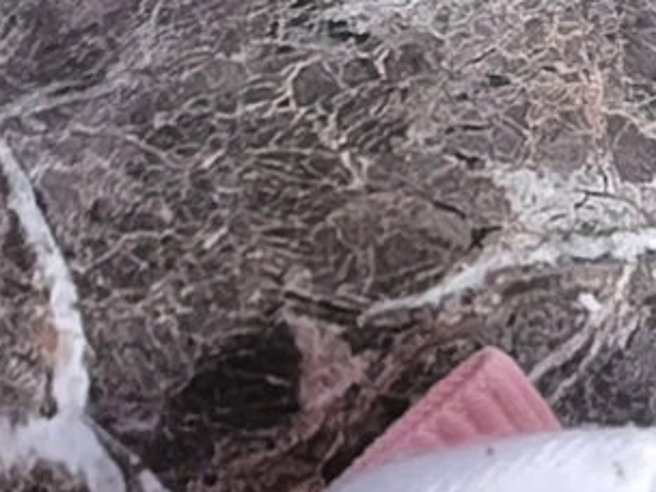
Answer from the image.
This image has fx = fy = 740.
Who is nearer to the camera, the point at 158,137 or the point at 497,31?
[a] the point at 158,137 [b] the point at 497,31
a
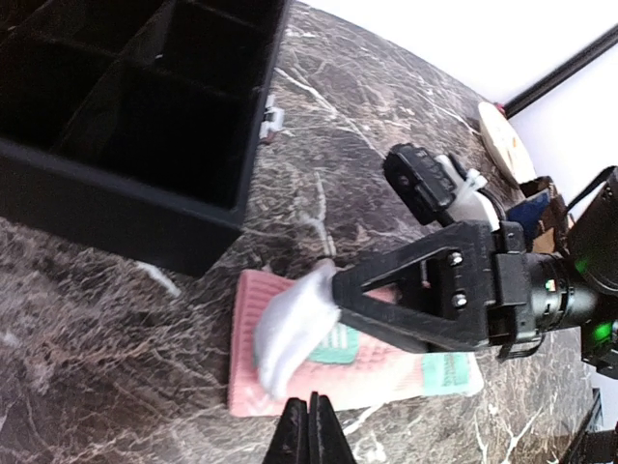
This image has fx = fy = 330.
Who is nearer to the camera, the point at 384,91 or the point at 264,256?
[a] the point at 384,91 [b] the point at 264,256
b
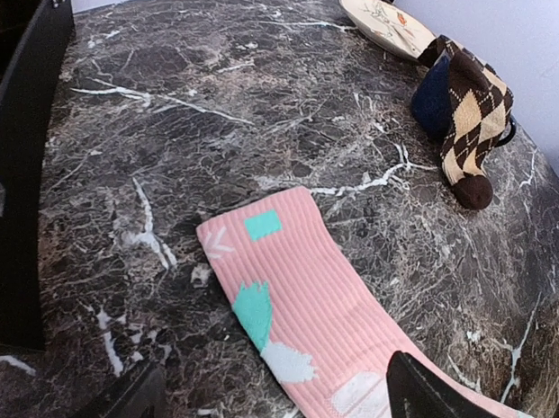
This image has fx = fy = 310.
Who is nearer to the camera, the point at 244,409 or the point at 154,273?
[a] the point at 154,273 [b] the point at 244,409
b
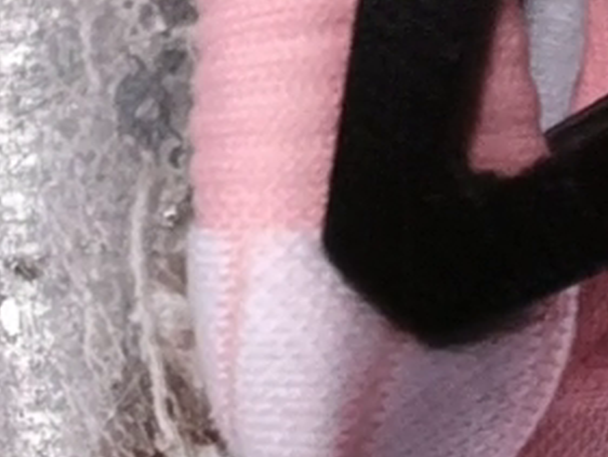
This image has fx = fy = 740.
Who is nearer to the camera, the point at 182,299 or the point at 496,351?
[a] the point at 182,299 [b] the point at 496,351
b
